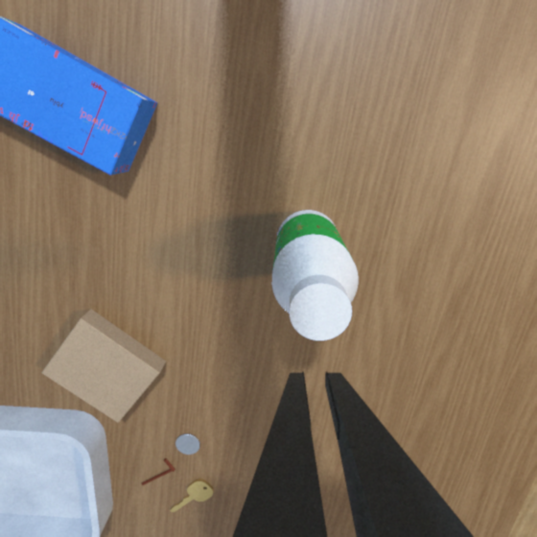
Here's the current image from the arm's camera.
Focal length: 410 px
Q1. Horizontal and vertical move so the jaws point at the hex key at (161, 474), in mm?
A1. 126 mm to the left, then 234 mm down

Q2. How far in front of the end effector tip, along its axis, is point (142, 319), in mm?
A2. 218 mm

Q3. What's the distance from the claw tips to the key at (196, 493), in mm?
A3. 354 mm

Q4. how far forward must the claw go to be level with the coin
(Unit: mm)
A4. 224 mm

Q5. how far to strafe and how far to raise or lower to aim at the tray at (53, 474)
(Unit: mm)
A5. 238 mm to the left, then 239 mm down

